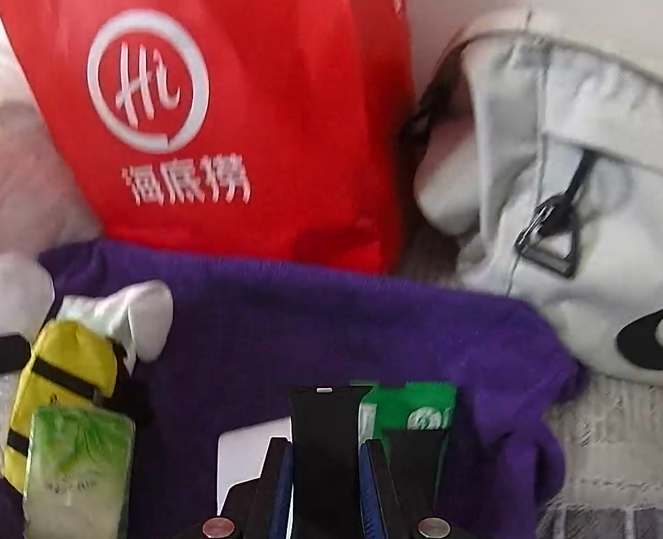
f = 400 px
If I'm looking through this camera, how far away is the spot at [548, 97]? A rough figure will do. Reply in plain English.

That's 150 mm.

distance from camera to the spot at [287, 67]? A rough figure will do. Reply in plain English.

Approximately 165 mm.

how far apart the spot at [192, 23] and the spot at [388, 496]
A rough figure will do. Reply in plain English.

Close to 200 mm.

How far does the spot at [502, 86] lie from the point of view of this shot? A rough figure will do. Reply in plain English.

Maybe 159 mm.

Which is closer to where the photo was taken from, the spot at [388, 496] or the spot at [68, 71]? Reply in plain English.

The spot at [388, 496] sits closer.

